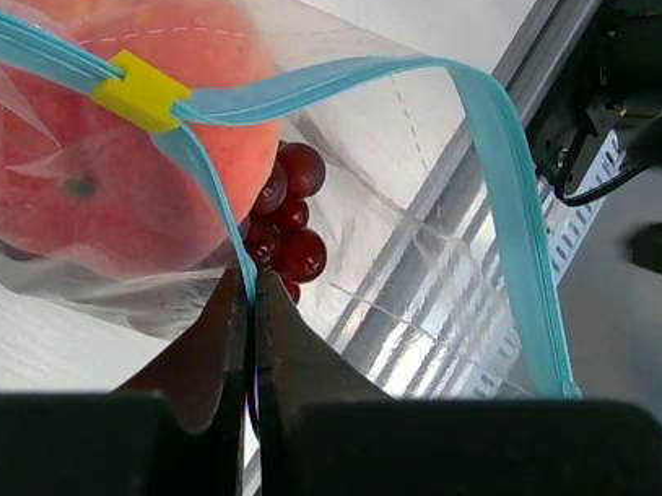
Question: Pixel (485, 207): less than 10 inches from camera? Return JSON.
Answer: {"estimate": false}

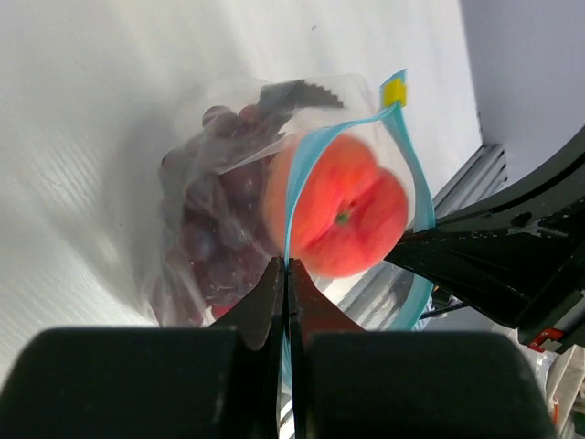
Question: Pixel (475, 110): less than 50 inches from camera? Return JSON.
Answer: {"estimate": true}

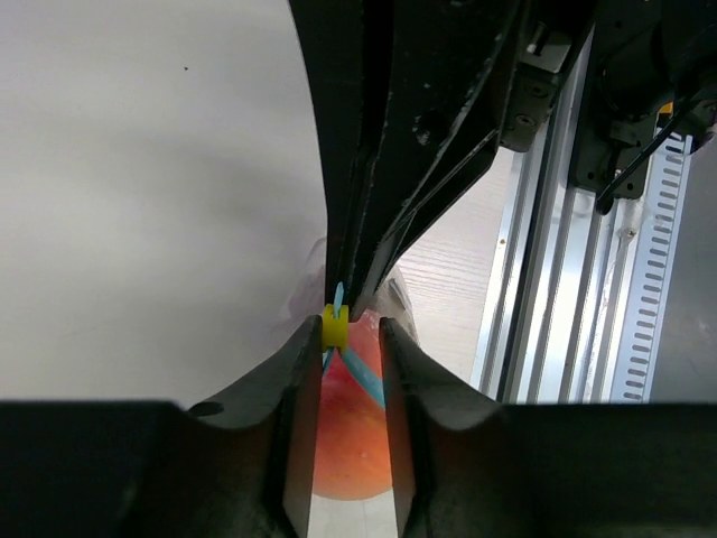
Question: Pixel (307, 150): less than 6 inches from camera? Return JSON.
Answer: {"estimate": false}

